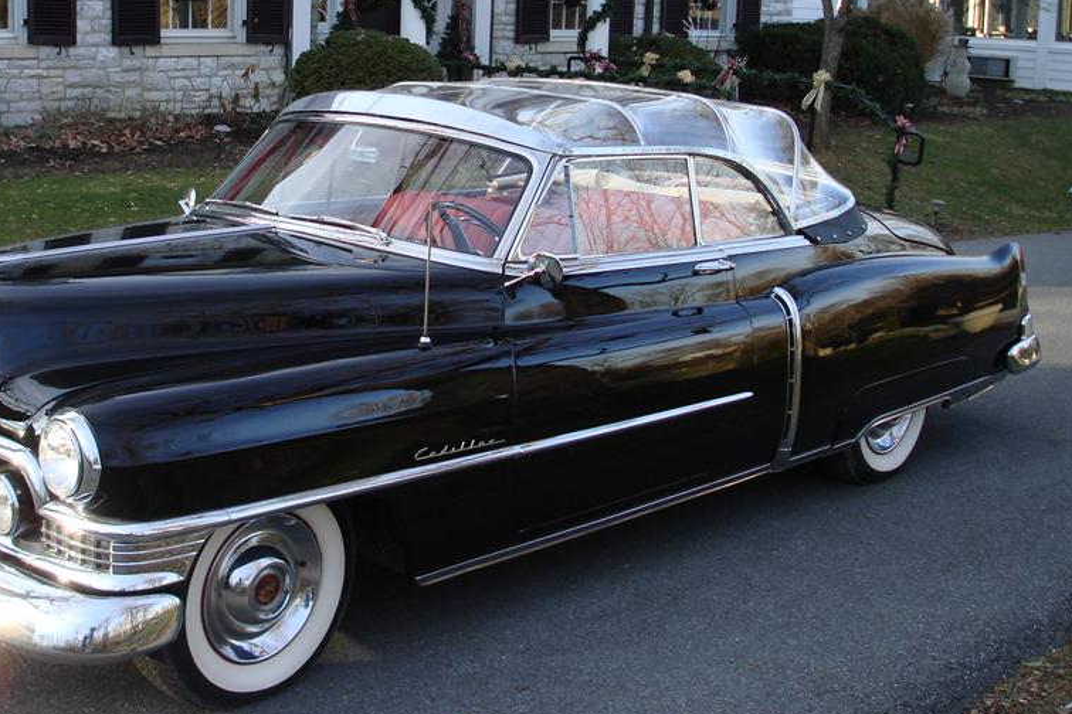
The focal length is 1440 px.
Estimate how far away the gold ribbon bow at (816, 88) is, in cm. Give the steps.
Opposite edges: (823, 68), (808, 111)
Physical size ~ 40.9 cm
Size in pixels = sqrt((823 - 808)**2 + (111 - 68)**2) = 46 px
Depth = focal length * physical size / size in pixels = 1440 * 40.9 / 46 = 1280.3 cm
